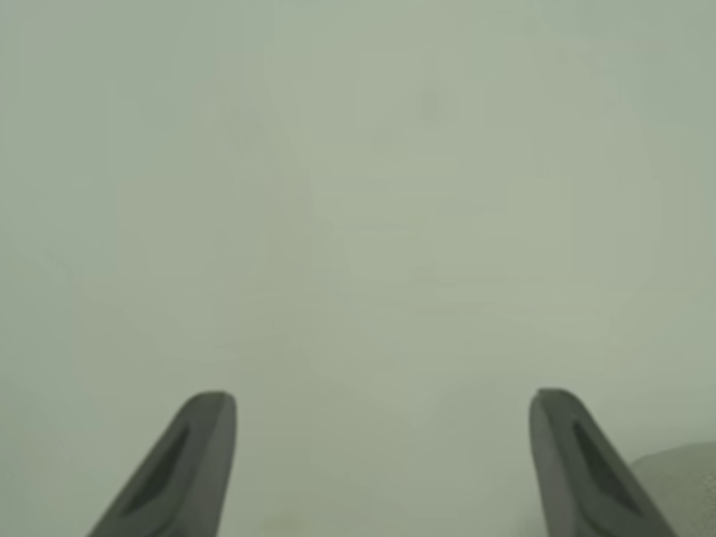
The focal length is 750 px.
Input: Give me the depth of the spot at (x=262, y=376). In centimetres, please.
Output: That's 61.5 centimetres.
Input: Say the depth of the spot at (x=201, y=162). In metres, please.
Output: Roughly 0.572 metres.
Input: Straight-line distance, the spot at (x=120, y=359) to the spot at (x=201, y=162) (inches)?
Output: 7.0 inches
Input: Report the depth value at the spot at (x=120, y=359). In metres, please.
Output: Maybe 0.625 metres.
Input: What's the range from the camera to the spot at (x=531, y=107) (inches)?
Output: Looks like 21.0 inches.
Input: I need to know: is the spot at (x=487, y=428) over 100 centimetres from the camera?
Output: No
